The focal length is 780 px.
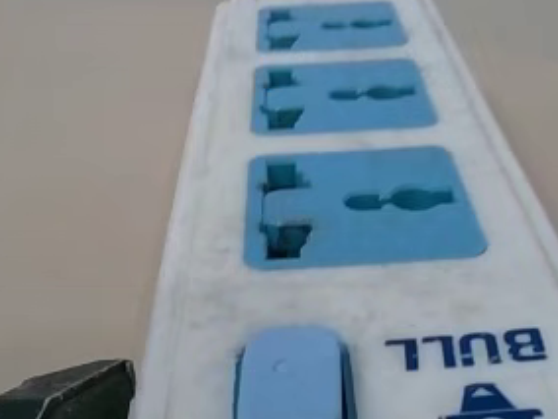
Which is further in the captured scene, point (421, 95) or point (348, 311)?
point (421, 95)

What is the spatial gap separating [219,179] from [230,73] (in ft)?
0.14

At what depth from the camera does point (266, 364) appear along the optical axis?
80mm

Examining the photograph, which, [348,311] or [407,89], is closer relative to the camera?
[348,311]

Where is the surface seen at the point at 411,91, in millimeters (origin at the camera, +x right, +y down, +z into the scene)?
(25, -22, 149)

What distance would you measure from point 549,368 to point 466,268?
0.02 meters

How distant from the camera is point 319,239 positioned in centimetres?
10.5

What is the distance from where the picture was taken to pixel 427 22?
181mm

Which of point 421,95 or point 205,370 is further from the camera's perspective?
point 421,95

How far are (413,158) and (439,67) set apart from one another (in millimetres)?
41

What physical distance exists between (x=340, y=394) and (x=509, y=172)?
59mm

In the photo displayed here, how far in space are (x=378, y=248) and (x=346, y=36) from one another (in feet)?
0.27

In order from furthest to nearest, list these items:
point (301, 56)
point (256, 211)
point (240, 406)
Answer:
1. point (301, 56)
2. point (256, 211)
3. point (240, 406)

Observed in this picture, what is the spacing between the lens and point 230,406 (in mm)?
79

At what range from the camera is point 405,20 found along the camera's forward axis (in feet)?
0.60

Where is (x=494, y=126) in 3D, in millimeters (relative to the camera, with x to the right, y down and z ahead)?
(37, -14, 135)

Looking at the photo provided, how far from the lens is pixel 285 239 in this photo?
0.11m

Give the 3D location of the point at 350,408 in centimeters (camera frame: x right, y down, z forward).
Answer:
(0.7, 2.0, 7.8)

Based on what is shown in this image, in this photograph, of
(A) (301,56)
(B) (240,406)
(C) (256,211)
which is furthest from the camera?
(A) (301,56)

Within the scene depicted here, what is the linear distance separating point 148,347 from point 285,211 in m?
0.03

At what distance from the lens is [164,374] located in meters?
0.09

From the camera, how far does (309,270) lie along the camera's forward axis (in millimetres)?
99

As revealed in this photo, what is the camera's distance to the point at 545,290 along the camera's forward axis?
92mm
